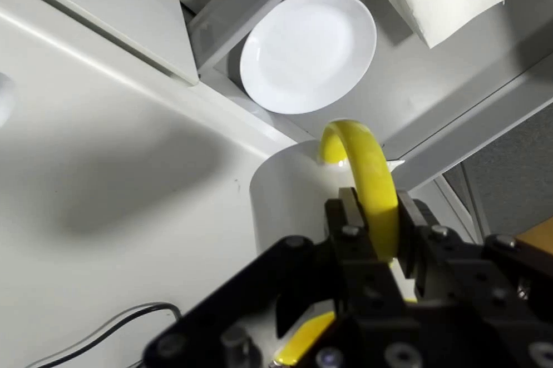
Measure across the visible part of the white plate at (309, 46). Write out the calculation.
Actual span ~ 18.4 cm
Edge pixels: (257, 103), (359, 1)
Span in the image = sqrt((359 - 257)**2 + (103 - 1)**2) = 144 px
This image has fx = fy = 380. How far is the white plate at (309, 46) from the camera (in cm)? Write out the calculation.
Distance from the camera = focal length * actual span / span in the image = 380 * 18.4 / 144 = 48.6 cm
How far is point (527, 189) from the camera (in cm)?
323.0
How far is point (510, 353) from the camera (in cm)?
7.1
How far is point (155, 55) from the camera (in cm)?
29.8
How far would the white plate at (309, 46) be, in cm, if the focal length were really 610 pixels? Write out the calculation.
Distance from the camera = focal length * actual span / span in the image = 610 * 18.4 / 144 = 77.9 cm
